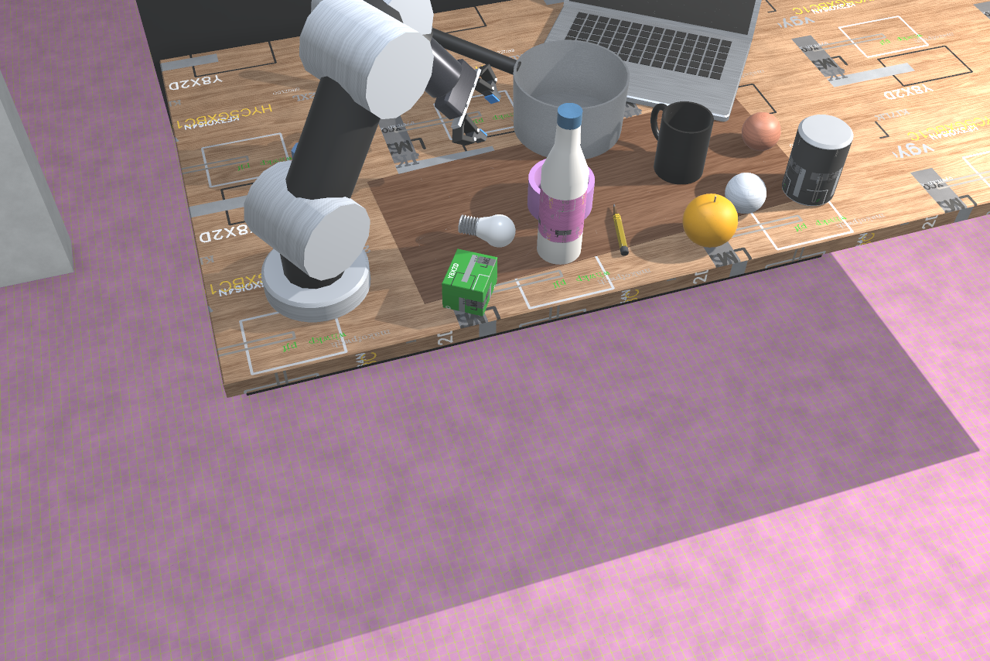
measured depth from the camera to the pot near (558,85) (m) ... 1.62
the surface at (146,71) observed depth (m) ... 3.16
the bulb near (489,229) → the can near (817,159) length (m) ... 0.46
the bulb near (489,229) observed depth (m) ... 1.38
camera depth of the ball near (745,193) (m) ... 1.42
